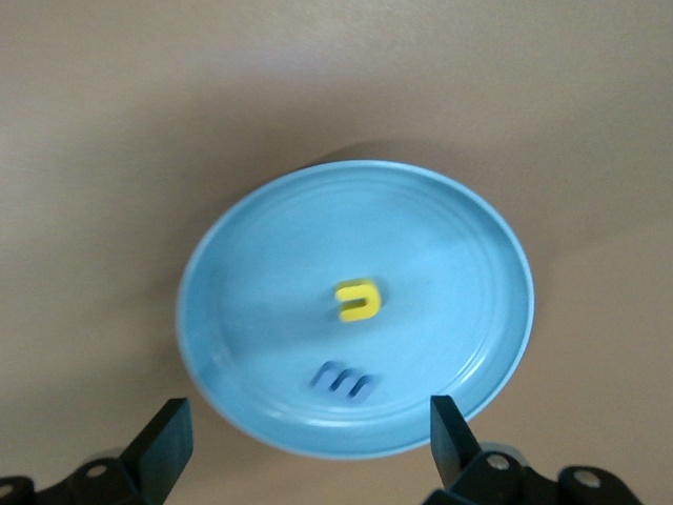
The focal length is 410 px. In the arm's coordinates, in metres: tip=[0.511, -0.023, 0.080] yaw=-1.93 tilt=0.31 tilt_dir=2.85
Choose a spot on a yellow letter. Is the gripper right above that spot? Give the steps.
Yellow letter: at (358, 300)
Spot straight below the gripper: (315, 295)
Offset right in the picture: about 0.026 m
Offset up in the picture: about -0.003 m
Picture right, in the arm's axes = (cos(yaw), sin(yaw)) = (cos(-1.93), sin(-1.93)) = (-0.352, -0.936)
Picture up, in the arm's axes = (-sin(yaw), cos(yaw)) = (0.936, -0.352)
Move = offset right * picture right + offset up * picture up = 0.026 * (-0.352, -0.936) + (-0.003) * (0.936, -0.352) = (-0.012, -0.023) m
Target = tip + move = (0.511, -0.023) + (-0.012, -0.023) = (0.499, -0.046) m
Distance to move = sqrt((-0.012)^2 + (-0.023)^2) = 0.026 m
Lined up (within 0.02 m)? 0.026 >= 0.02, so no
